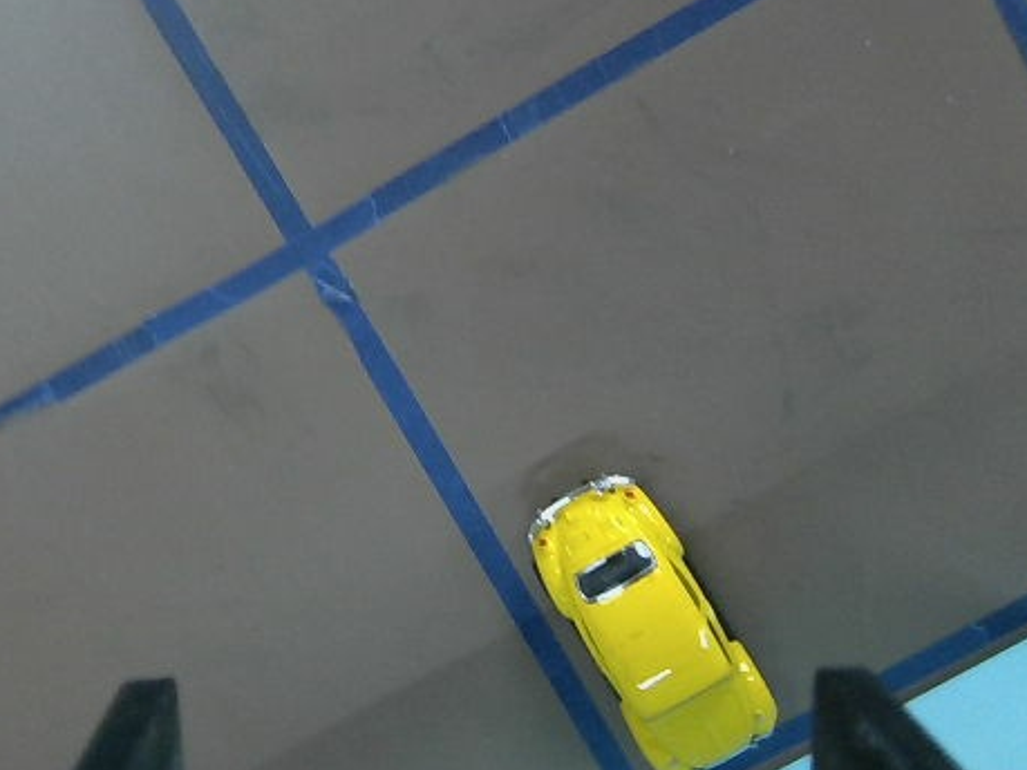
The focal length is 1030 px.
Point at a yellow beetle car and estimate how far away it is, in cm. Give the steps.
Location: (609, 556)
Edges: (570, 494), (727, 757)
Size in the image = sqrt((727 - 570)^2 + (757 - 494)^2) = 306 px
Physical size: about 10.4 cm
Distance = focal length * physical size / size in the image = 1030 * 10.4 / 306 = 35.0 cm
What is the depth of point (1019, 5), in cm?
33.7
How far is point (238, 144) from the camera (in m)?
0.35
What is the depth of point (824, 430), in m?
0.36
